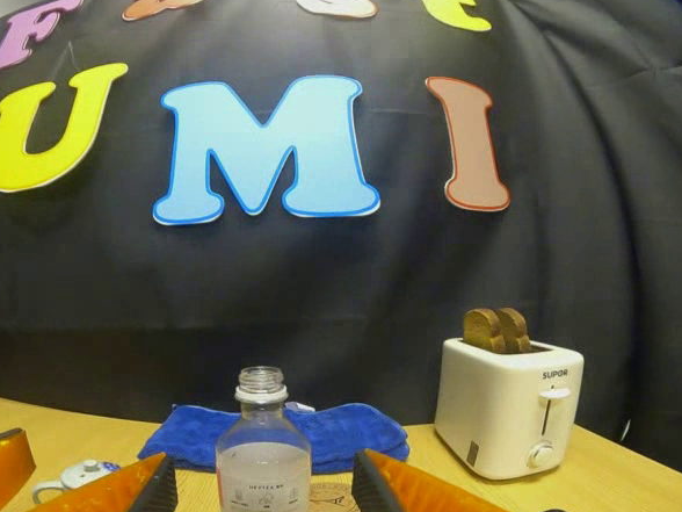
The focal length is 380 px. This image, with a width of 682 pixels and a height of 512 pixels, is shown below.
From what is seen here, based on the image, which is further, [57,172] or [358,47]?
[358,47]

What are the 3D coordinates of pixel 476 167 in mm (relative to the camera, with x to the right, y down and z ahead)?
(248, -182, 613)

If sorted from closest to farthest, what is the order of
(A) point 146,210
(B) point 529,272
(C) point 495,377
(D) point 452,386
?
(C) point 495,377 < (D) point 452,386 < (A) point 146,210 < (B) point 529,272

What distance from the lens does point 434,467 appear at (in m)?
0.367

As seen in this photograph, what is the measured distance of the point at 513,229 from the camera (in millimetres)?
607

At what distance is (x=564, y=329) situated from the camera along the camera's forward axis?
59.1 centimetres

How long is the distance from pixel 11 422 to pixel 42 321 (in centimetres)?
20.9

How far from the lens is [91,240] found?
1.572 feet

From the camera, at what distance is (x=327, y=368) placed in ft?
1.689

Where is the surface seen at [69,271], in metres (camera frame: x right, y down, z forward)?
(-0.426, 0.015, 0.465)

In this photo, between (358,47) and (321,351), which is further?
(358,47)

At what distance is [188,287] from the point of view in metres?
0.496

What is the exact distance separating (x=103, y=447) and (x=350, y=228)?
50.6 centimetres

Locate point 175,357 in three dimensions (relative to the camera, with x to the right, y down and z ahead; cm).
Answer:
(-24.0, 16.7, 47.9)

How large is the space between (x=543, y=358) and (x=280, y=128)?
518 mm

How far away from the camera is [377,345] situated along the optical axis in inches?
20.94

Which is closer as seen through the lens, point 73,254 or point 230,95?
point 73,254

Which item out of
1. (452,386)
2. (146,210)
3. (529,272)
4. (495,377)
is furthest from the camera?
(529,272)

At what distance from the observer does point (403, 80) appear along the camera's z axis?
62.0 cm

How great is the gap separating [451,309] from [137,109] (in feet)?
2.140

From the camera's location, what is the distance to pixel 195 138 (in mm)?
534

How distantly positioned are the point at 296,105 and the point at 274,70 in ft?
0.335

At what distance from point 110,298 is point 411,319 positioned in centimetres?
46.3
